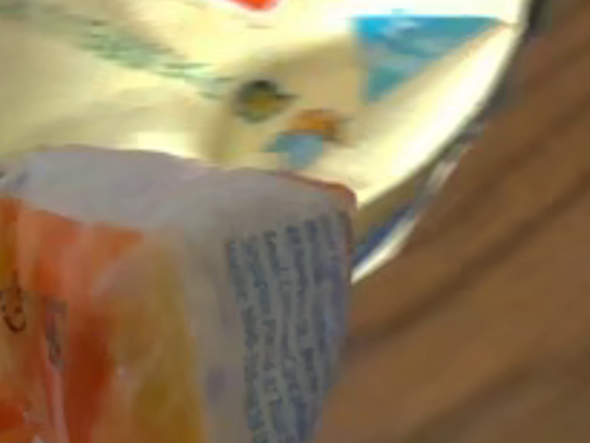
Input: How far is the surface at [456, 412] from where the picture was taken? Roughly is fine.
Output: 26 cm
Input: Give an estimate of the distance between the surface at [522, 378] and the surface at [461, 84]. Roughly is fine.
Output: 10 cm
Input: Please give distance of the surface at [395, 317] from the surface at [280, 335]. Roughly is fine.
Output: 17 cm
